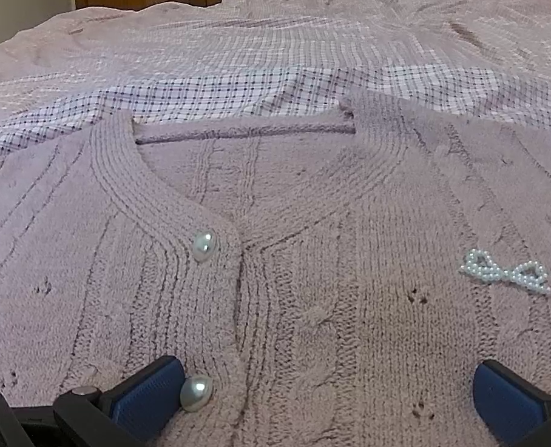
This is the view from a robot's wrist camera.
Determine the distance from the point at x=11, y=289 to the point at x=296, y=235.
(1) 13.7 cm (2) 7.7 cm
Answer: (1) 13.7 cm
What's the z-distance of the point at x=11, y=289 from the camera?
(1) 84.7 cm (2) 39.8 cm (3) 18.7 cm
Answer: (3) 18.7 cm
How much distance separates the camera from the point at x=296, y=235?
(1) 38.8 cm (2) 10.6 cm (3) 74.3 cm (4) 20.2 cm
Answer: (4) 20.2 cm
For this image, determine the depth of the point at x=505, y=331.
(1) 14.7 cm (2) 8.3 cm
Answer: (1) 14.7 cm
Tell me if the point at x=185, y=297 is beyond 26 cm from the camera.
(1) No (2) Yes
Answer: (1) No
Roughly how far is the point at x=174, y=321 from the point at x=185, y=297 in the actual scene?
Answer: 1.2 cm
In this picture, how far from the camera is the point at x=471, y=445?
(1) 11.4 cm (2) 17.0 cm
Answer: (1) 11.4 cm
